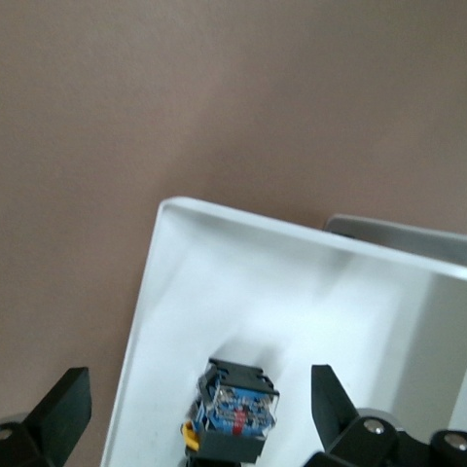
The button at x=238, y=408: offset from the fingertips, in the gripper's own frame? 17 mm right, 25 mm down and 13 mm forward
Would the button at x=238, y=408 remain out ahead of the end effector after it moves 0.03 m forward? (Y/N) N
